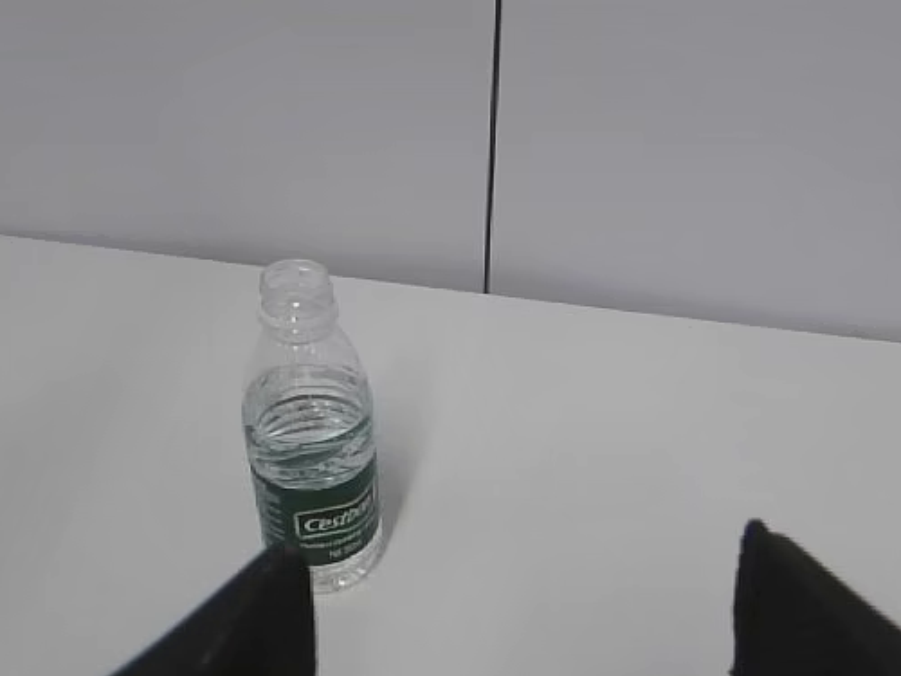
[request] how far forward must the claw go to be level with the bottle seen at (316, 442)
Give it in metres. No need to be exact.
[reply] 0.26m.
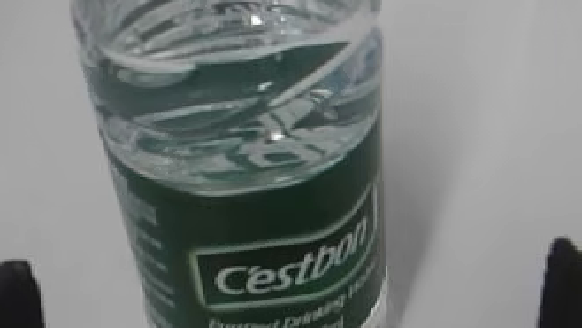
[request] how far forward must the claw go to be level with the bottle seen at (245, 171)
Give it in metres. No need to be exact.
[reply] 0.04m.
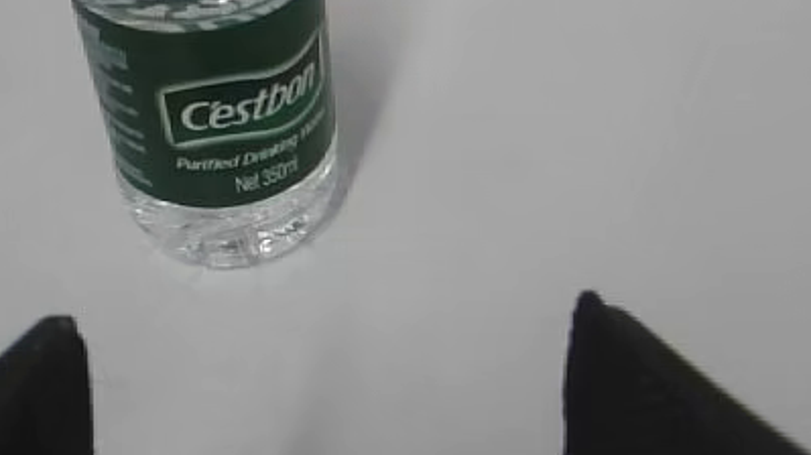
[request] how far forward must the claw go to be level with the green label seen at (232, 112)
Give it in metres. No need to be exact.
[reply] 0.11m.
